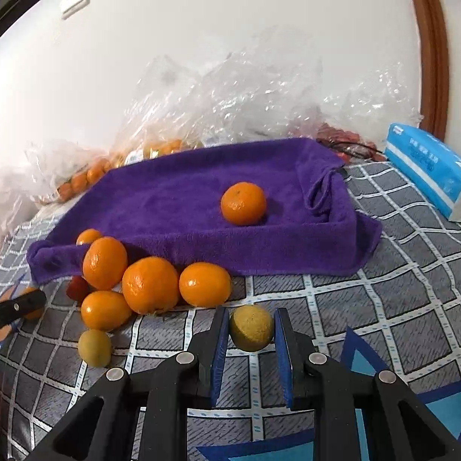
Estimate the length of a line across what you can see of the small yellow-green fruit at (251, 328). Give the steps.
Real span ≈ 2.4 cm
Endpoints: (251, 304), (251, 352)
Span in pixels = 352 − 304 = 48 px
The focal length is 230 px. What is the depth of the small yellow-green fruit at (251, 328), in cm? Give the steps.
Depth = focal length × real span ÷ span in pixels = 230 × 2.4 ÷ 48 = 11.5 cm
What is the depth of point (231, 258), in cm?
16.4
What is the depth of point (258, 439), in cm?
8.9
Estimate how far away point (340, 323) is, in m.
0.134
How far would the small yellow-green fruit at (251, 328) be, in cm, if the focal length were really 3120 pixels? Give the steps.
Depth = focal length × real span ÷ span in pixels = 3120 × 2.4 ÷ 48 = 156.0 cm
